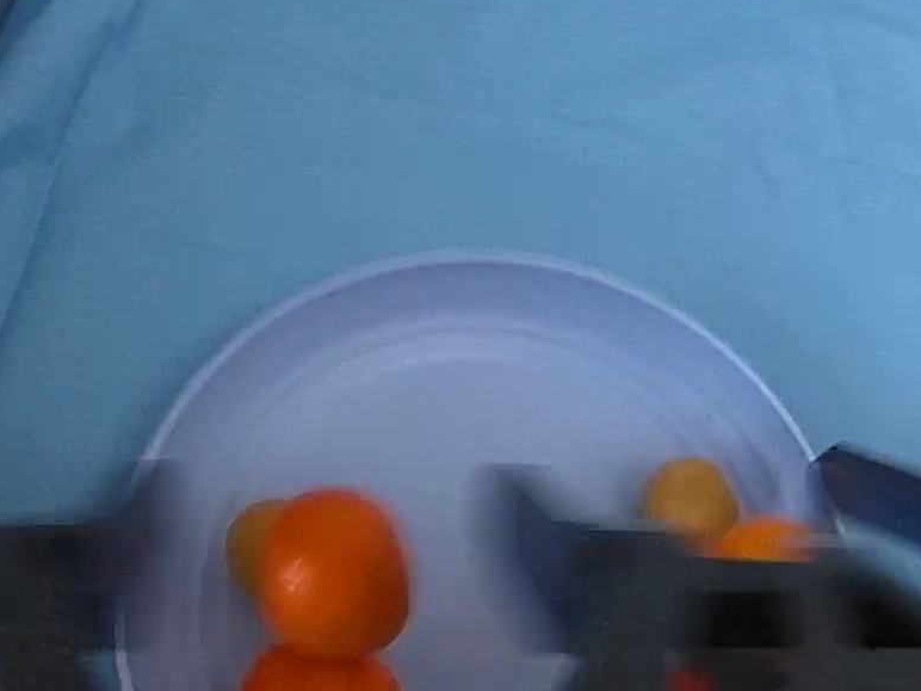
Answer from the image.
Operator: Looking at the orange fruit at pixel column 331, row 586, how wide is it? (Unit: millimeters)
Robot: 32 mm
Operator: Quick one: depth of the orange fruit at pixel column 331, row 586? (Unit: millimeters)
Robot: 174 mm
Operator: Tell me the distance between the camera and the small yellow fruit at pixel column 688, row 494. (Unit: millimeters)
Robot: 220 mm
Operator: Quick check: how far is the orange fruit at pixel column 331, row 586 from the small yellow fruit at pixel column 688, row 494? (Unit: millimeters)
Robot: 106 mm
